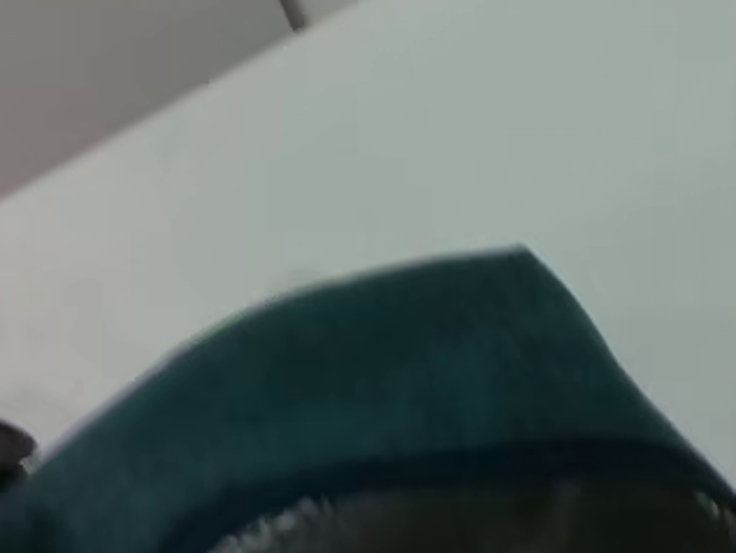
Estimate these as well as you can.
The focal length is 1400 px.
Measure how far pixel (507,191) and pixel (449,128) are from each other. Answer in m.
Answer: 0.064
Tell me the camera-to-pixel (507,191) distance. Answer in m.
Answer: 0.588
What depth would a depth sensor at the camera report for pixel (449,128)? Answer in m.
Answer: 0.640
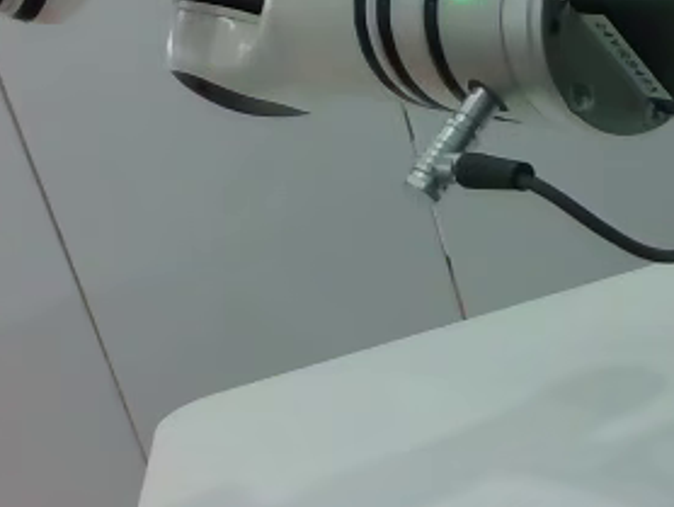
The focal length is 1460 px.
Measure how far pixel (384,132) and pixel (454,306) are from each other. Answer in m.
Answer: 0.176
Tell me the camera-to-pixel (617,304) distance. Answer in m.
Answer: 0.751
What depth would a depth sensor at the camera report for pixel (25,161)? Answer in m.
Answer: 1.302
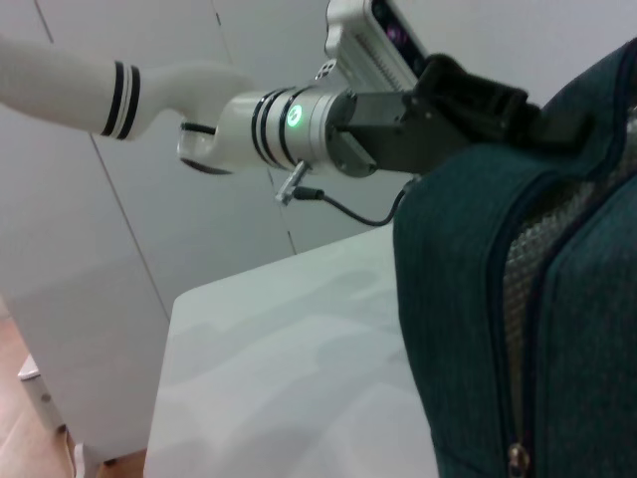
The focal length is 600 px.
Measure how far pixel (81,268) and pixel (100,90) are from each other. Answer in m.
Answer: 0.950
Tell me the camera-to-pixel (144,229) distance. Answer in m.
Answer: 1.305
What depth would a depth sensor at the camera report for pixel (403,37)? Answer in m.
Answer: 0.437
